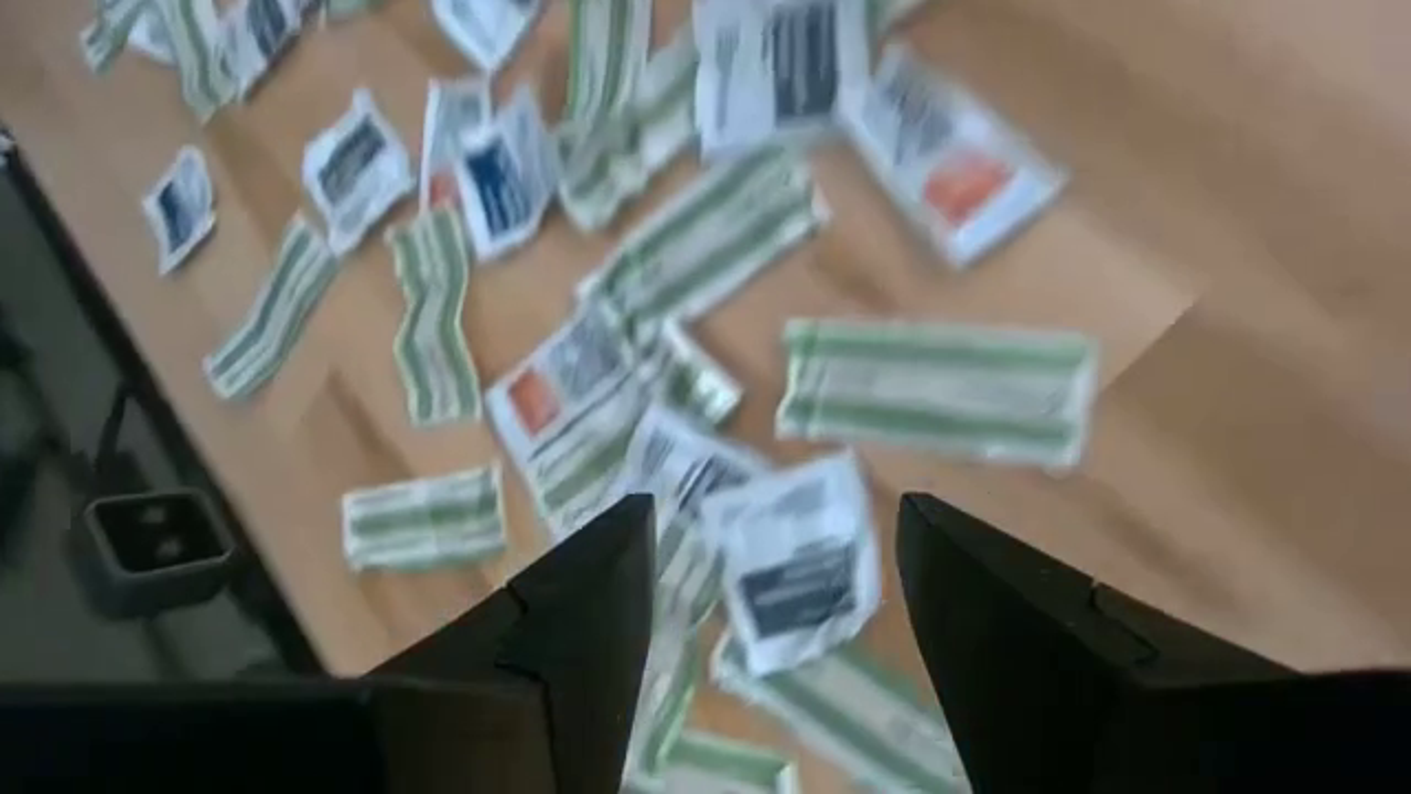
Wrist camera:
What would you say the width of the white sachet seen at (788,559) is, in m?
That'd be about 0.050 meters.
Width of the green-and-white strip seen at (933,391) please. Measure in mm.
Around 36 millimeters across.
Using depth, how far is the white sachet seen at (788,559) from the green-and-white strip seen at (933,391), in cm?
My estimate is 6.5 centimeters.
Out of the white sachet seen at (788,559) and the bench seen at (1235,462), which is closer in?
Going with the bench.
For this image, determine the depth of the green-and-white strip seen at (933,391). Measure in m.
It's 0.199 meters away.
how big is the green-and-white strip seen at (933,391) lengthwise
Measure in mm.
83 millimeters end to end.
